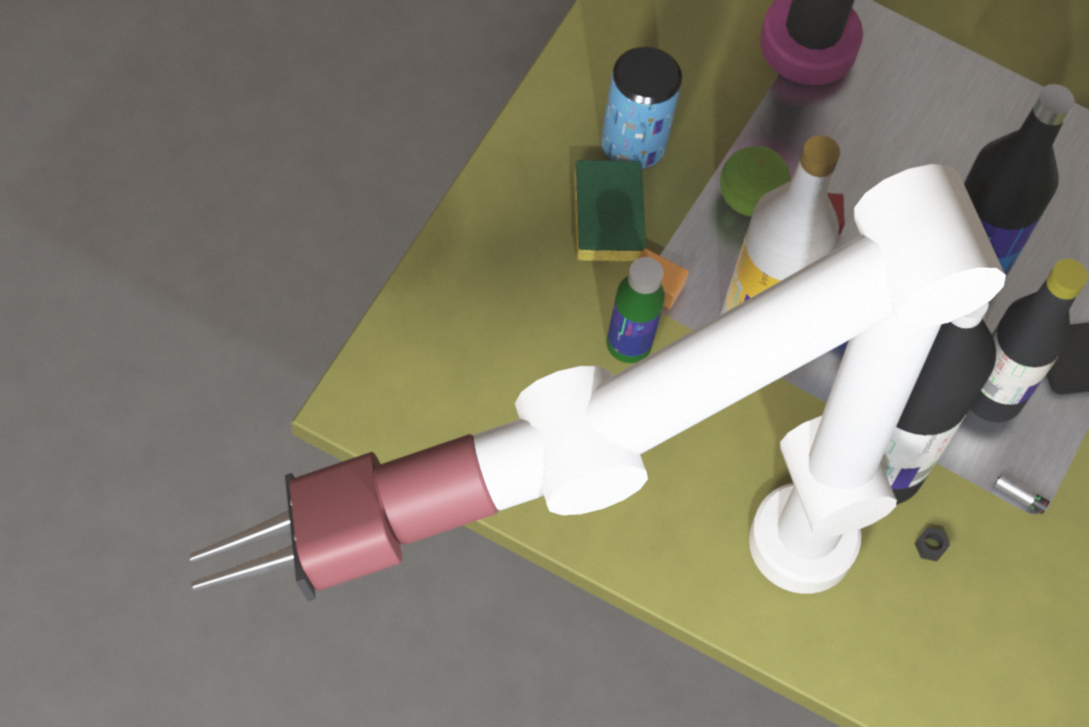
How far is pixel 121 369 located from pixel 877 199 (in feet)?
5.743

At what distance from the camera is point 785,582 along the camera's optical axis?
1711 mm

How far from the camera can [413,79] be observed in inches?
120.20

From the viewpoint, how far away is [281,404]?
2.781 meters

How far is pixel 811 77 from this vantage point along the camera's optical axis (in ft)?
6.438

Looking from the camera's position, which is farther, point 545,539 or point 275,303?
point 275,303

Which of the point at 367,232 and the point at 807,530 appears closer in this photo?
the point at 807,530

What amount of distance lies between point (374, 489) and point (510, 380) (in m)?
0.460

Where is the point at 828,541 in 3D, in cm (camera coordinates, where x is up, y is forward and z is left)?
(-15.4, 167.1, -24.5)

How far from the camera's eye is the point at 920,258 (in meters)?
1.221

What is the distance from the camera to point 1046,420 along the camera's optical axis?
182.4 cm

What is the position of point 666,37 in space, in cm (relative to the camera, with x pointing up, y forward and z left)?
(33.6, 199.3, -12.6)

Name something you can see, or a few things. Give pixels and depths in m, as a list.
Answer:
- bottle (636, 311): 1.732 m
- can (641, 105): 1.815 m

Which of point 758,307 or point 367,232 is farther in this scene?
point 367,232

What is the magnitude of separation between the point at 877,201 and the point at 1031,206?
50.7cm

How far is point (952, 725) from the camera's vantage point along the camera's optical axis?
1682mm

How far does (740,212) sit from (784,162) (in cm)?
6.4

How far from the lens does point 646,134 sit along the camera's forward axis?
6.091 ft
